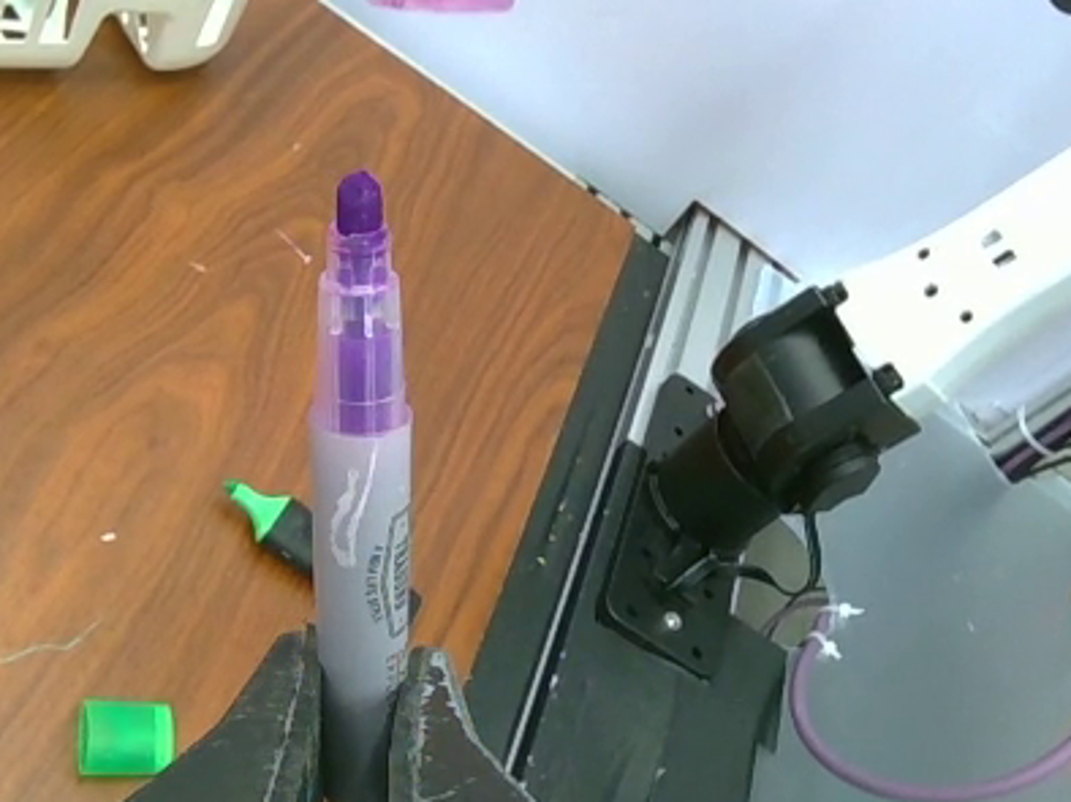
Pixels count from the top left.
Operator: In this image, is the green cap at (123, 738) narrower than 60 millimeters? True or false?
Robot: true
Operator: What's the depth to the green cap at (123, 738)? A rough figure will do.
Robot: 14 inches
